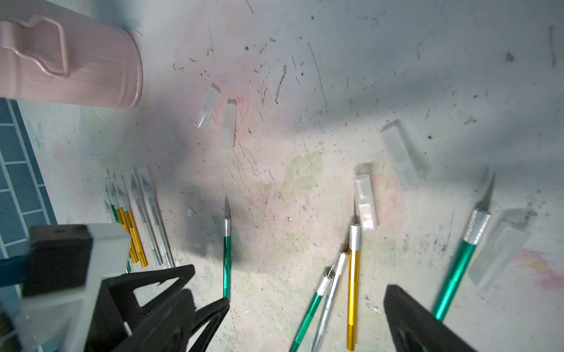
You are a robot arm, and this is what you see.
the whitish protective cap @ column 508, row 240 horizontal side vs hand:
Right
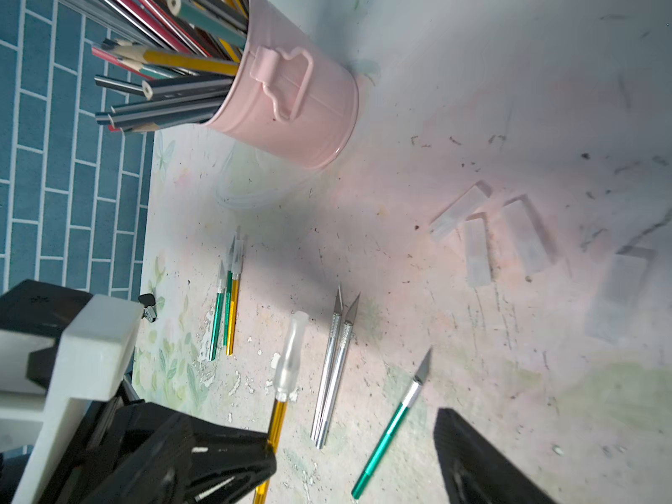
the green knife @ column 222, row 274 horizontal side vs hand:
Left
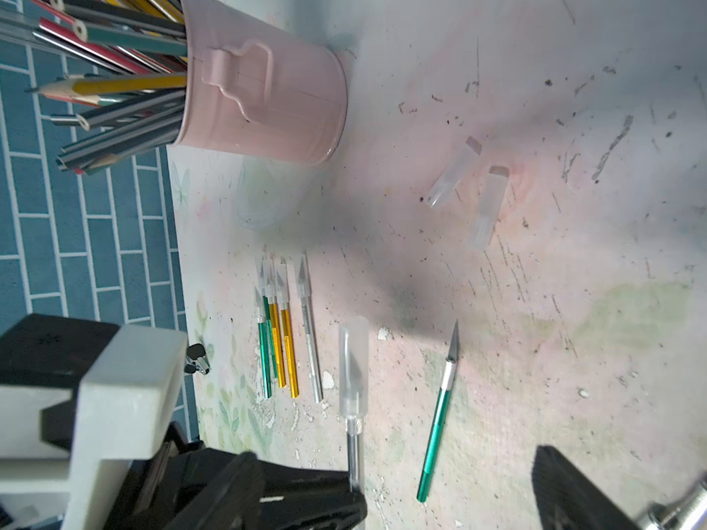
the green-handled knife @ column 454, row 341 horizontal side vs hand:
Right
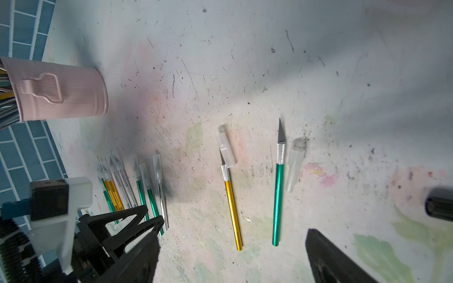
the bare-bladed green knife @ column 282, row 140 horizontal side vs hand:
Right
